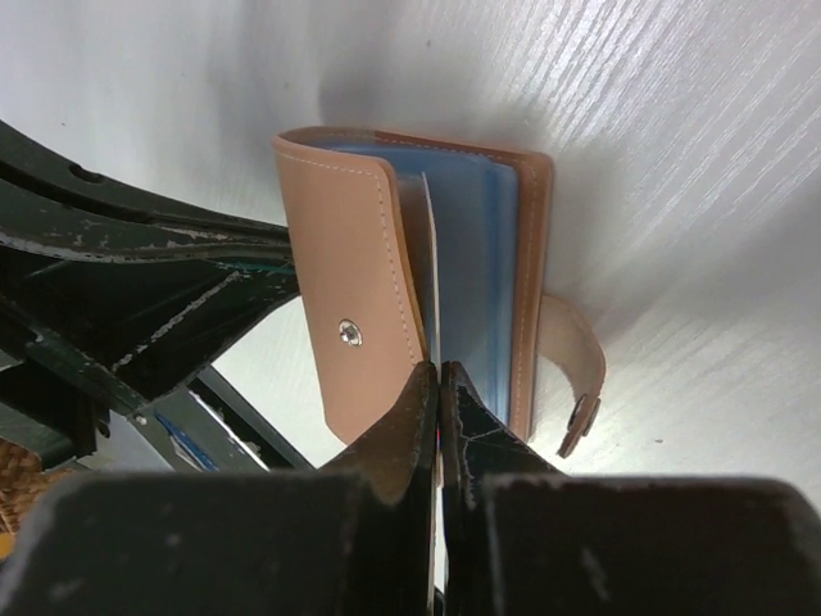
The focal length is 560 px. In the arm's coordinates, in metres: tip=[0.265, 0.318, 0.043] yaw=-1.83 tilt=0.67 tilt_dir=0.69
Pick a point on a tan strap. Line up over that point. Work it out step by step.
Tan strap: at (570, 347)
Going straight down, the gripper lands at: (462, 351)
Error right in the picture: about 0.024 m
Error up in the picture: about -0.001 m
Picture right, in the arm's axes = (cos(yaw), sin(yaw)) = (cos(-1.83), sin(-1.83)) = (-0.256, -0.967)
Picture up, in the arm's axes = (-sin(yaw), cos(yaw)) = (0.967, -0.256)
Move = error right * picture right + error up * picture up = 0.024 * (-0.256, -0.967) + (-0.001) * (0.967, -0.256) = (-0.007, -0.023) m
Goal = tip + move = (0.265, 0.318) + (-0.007, -0.023) = (0.258, 0.295) m
Length of the move = sqrt((-0.007)^2 + (-0.023)^2) = 0.024 m
Lined up to begin with (within 0.02 m)? 0.024 >= 0.02, so no
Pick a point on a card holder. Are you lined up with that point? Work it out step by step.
Card holder: at (347, 167)
Going straight down, the gripper lands at: (462, 351)
Error right in the picture: about -0.026 m
Error up in the picture: about 0.052 m
Picture right, in the arm's axes = (cos(yaw), sin(yaw)) = (cos(-1.83), sin(-1.83)) = (-0.256, -0.967)
Picture up, in the arm's axes = (-sin(yaw), cos(yaw)) = (0.967, -0.256)
Move = error right * picture right + error up * picture up = -0.026 * (-0.256, -0.967) + 0.052 * (0.967, -0.256) = (0.057, 0.012) m
Goal = tip + move = (0.265, 0.318) + (0.057, 0.012) = (0.322, 0.330) m
Length of the move = sqrt(0.057^2 + 0.012^2) = 0.058 m
Lined up (within 0.02 m)? 0.058 >= 0.02, so no
